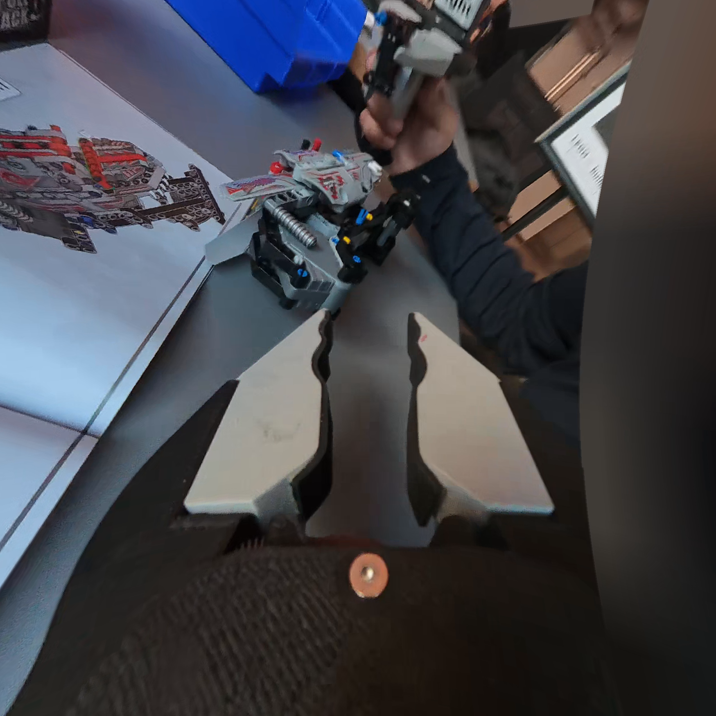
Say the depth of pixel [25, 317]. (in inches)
4 inches
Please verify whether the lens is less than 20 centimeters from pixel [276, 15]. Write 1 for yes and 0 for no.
0
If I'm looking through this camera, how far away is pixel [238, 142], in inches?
10 inches
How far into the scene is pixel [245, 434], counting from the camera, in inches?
3 inches
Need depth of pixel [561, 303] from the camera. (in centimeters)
37 centimeters
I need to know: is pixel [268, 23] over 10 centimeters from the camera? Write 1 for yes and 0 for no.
1
